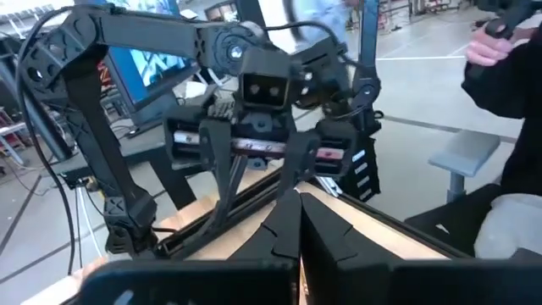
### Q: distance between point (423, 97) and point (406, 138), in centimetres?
About 87.6 centimetres.

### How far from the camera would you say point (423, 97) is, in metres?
About 2.973 metres.

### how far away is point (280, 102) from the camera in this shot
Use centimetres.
About 26.0 centimetres.

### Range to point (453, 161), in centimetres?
About 63.2 centimetres.

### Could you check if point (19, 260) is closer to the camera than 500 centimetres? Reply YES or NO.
YES.

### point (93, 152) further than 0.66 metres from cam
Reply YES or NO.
NO.

